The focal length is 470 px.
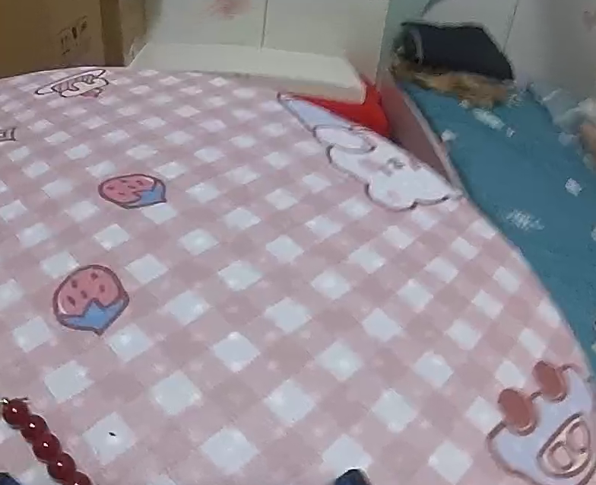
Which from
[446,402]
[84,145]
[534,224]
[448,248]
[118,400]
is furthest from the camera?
[534,224]

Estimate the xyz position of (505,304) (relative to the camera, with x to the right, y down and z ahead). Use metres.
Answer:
(0.090, 0.021, 0.188)

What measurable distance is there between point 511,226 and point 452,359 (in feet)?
2.378

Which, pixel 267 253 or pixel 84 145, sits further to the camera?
pixel 84 145

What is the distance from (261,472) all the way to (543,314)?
14.6 cm

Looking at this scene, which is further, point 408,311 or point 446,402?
point 408,311

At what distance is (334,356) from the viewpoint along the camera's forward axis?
5.93 inches

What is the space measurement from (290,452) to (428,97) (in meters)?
1.236

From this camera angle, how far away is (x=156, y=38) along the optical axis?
1385 mm

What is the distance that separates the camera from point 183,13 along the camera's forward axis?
1.345m

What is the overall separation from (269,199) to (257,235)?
0.027 metres

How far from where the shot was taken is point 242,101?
0.291m

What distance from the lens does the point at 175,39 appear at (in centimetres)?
139.7

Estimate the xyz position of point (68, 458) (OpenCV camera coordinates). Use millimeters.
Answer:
(-59, 56, 103)

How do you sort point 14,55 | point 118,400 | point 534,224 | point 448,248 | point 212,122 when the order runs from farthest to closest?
1. point 534,224
2. point 14,55
3. point 212,122
4. point 448,248
5. point 118,400

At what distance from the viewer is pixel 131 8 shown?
1.136 meters

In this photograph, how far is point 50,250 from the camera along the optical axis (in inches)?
6.55

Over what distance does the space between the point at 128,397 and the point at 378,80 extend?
152.2 centimetres

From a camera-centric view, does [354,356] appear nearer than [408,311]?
Yes

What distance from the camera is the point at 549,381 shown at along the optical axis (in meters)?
0.162

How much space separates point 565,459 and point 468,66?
1294mm

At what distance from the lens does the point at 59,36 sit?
0.752 meters

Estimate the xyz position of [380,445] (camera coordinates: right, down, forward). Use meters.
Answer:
(0.026, 0.057, 0.129)
